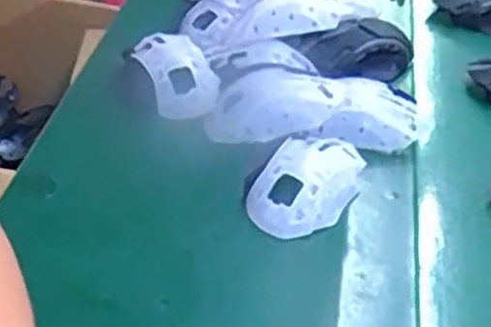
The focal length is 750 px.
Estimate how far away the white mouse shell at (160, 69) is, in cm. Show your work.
Edge pixels: (155, 32), (198, 117)
Real span ≈ 8.0 cm
Span in the image = sqrt((198 - 155)^2 + (117 - 32)^2) = 95 px
Distance = focal length * real span / span in the image = 750 * 8.0 / 95 = 63.2 cm
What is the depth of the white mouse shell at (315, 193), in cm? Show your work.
Edge pixels: (246, 191), (359, 191)
Real span ≈ 8.4 cm
Span in the image = 359 - 246 = 113 px
Distance = focal length * real span / span in the image = 750 * 8.4 / 113 = 55.8 cm
